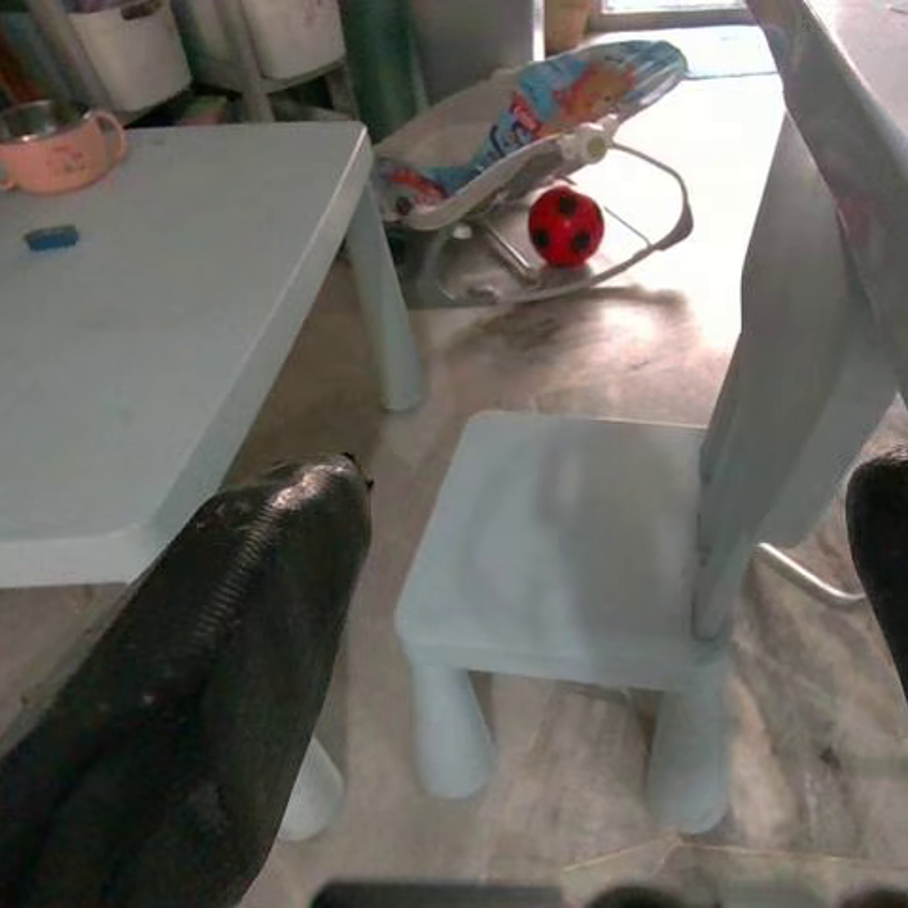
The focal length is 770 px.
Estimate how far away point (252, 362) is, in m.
0.619
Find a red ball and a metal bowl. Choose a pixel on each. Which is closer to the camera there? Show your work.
Red ball: pixel (566, 222), depth ≈ 143.3 cm
Metal bowl: pixel (33, 122), depth ≈ 87.6 cm
Depths: 87.6 < 143.3
Answer: metal bowl
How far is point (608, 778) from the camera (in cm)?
81.9
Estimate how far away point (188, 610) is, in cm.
6.3
